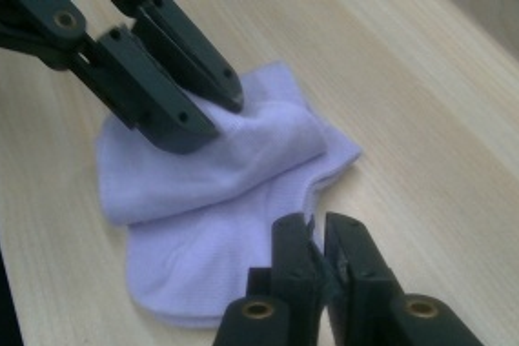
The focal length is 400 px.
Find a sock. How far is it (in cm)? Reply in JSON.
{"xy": [193, 195], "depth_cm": 14.0}
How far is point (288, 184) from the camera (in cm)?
13.5
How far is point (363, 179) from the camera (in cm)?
16.0
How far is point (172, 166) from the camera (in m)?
0.138
